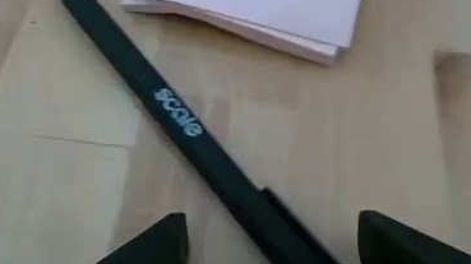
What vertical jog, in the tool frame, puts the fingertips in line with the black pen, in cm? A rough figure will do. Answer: up: 2
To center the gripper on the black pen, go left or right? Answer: left
